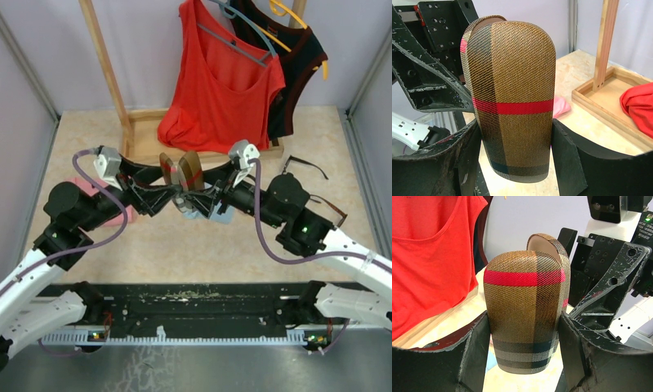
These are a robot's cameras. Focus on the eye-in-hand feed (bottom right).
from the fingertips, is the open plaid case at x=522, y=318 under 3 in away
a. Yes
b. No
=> a
